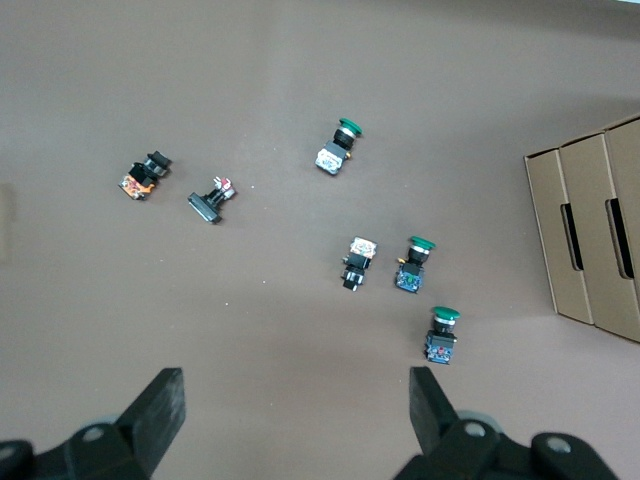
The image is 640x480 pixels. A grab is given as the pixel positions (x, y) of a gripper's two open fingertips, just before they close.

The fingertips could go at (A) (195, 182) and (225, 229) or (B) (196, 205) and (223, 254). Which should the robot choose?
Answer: A

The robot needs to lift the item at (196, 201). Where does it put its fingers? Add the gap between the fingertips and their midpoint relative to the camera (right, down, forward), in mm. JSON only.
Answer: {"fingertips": [[207, 187], [227, 208]], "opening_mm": 44, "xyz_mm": [-157, -65, 579]}

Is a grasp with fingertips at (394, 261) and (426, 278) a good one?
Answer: Yes

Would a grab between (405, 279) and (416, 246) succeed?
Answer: No

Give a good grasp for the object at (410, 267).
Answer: [[395, 257], [429, 268]]

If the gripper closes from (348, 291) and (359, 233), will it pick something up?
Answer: Yes

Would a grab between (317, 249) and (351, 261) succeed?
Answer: No

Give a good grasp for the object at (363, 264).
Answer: [[340, 257], [373, 270]]

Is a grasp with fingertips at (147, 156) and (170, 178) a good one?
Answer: Yes

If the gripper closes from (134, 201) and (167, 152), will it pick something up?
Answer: Yes

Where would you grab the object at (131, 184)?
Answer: [[134, 200], [164, 151]]

